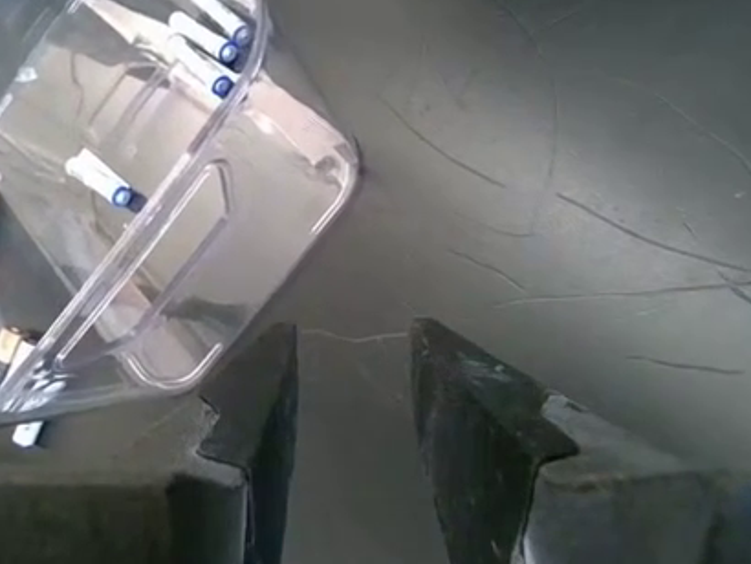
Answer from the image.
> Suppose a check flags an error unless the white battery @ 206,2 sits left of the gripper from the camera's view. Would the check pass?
yes
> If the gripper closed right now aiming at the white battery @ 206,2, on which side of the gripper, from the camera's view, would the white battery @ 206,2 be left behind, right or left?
left
